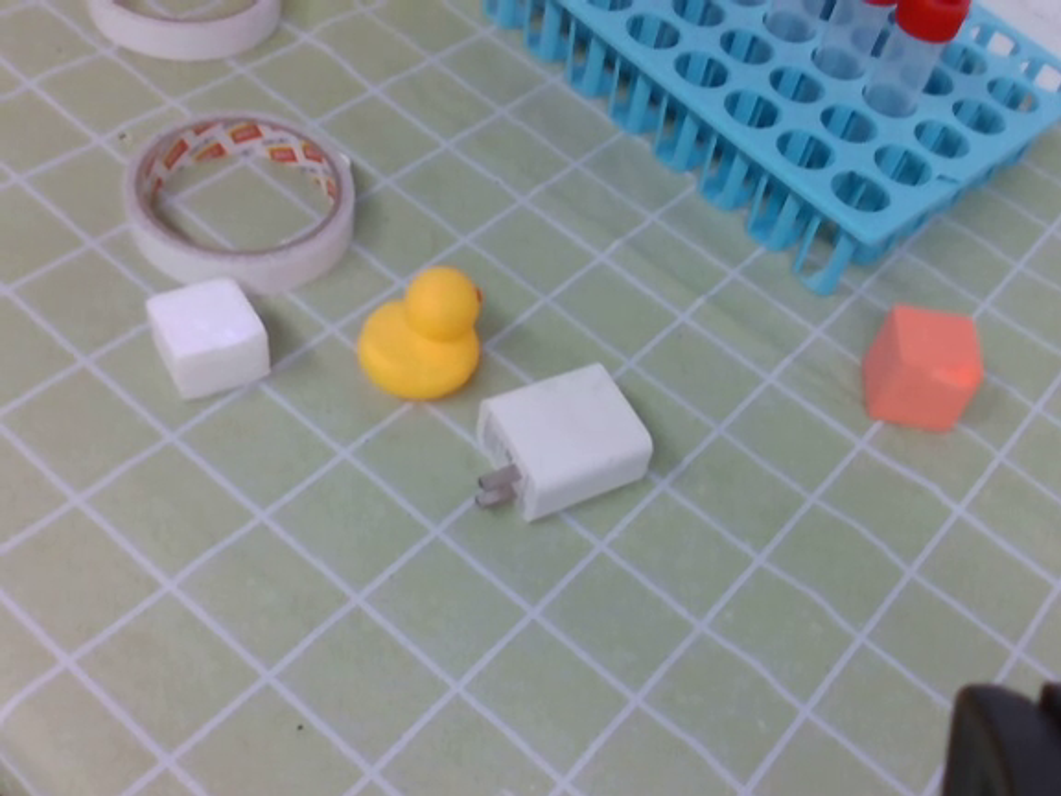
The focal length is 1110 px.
Question: Before I do anything, I need to know how wide the orange block is. Tell me briefly.
Answer: Approximately 5.3 cm.

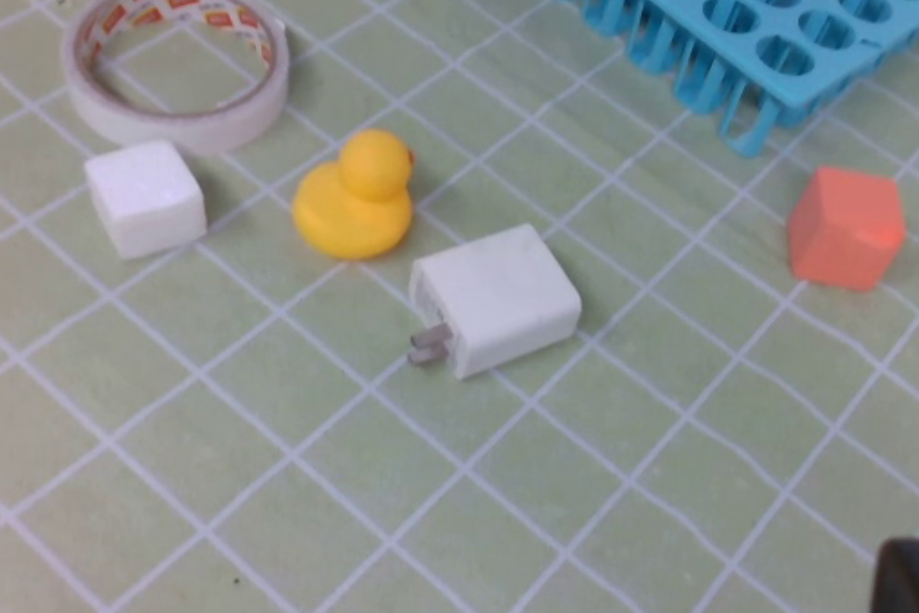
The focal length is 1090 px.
Question: Before I do anything, I need to know how wide the white cube is. Tell me briefly.
Answer: Approximately 3.8 cm.

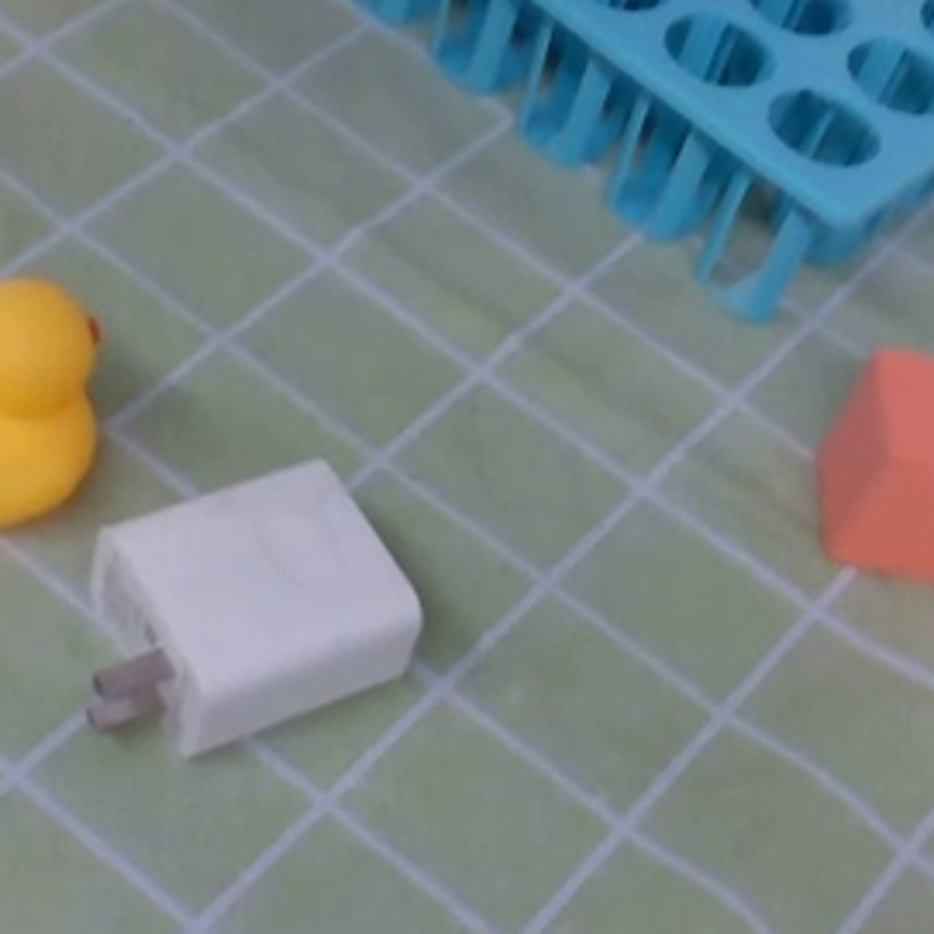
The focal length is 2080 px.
Question: Before I do anything, I need to know how wide the charger is. Tell me briefly.
Answer: Approximately 5.7 cm.

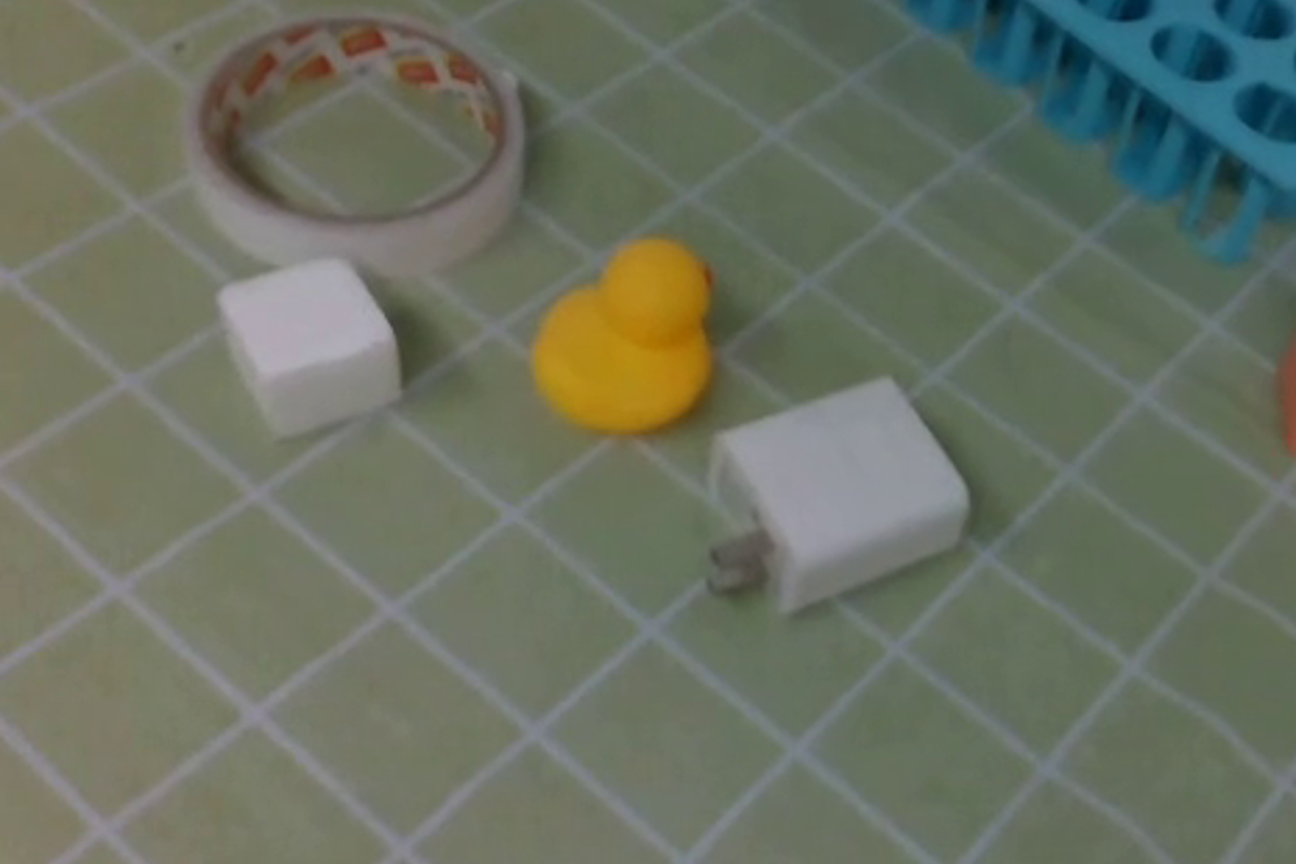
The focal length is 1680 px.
Question: Before I do anything, I need to know how wide the small white cube is. Tell me briefly.
Answer: Approximately 3.8 cm.

